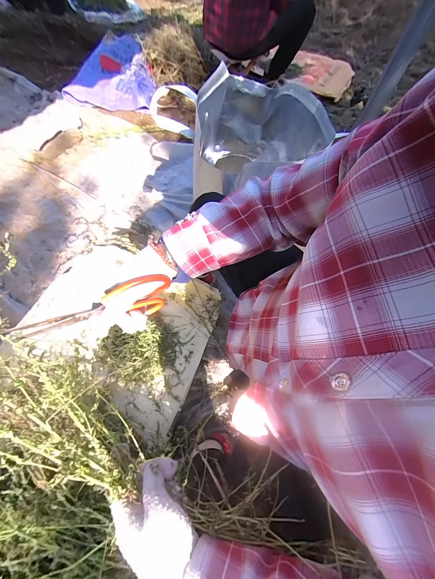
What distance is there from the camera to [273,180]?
1.003 ft

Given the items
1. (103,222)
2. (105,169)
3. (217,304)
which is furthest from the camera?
(105,169)

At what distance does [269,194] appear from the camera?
12.15 inches

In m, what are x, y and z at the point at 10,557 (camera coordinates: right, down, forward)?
(-0.368, 0.479, 0.403)

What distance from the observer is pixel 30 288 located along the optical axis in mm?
857

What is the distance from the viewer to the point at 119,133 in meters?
1.175

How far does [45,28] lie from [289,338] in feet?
7.404

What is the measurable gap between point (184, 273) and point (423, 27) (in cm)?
79.1

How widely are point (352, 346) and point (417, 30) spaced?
2.644 feet

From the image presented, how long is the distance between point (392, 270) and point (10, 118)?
6.280ft

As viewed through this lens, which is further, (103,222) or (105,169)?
(105,169)

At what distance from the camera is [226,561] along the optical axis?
9.21 inches

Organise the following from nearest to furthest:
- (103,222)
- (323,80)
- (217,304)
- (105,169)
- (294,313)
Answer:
(294,313)
(217,304)
(103,222)
(105,169)
(323,80)

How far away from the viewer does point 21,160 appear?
1101 millimetres

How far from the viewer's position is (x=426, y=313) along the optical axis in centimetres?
14.4

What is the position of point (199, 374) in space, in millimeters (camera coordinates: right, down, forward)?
(-56, 271, 718)

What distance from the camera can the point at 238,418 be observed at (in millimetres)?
350

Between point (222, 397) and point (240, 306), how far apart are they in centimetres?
37.0

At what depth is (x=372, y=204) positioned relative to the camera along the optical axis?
0.530ft

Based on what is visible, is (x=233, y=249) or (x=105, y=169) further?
(x=105, y=169)

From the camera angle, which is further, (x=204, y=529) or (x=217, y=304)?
(x=217, y=304)

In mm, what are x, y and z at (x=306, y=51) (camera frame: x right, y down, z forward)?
(679, -1816, 1728)

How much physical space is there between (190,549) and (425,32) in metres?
1.047
